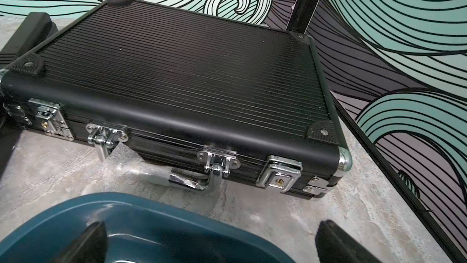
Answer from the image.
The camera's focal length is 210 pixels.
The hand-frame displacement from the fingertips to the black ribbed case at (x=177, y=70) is 3.1 cm left, 2.6 cm up and 14.3 cm forward.
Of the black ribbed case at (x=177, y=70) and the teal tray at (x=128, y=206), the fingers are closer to the teal tray.
